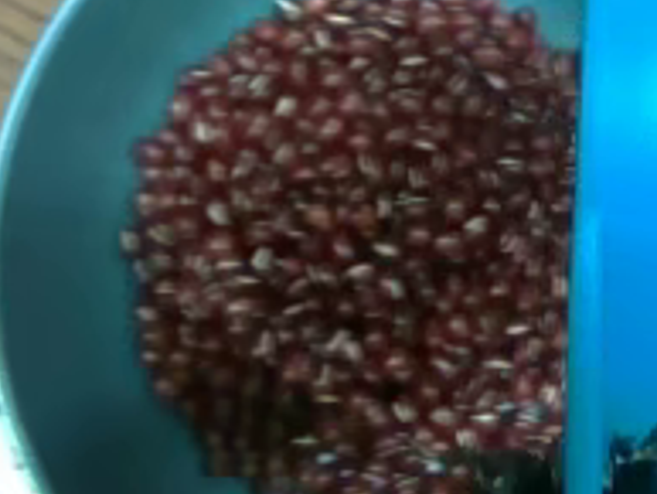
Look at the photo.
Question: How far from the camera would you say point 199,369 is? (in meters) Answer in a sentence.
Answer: From where the picture was taken, point 199,369 is about 0.245 meters away.

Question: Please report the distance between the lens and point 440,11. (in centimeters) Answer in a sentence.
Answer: From the viewpoint of this photo, point 440,11 is 25.7 centimeters away.

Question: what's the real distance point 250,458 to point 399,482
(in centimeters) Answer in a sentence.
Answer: Point 250,458 and point 399,482 sit about 3.3 centimeters from each other.

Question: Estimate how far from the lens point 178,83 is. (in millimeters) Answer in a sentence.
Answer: The estimated depth of point 178,83 from the camera is 247 millimeters.

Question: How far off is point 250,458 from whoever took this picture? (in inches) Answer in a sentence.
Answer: Point 250,458 lies at roughly 9.7 inches from the camera.

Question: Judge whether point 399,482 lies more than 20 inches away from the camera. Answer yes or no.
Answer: no

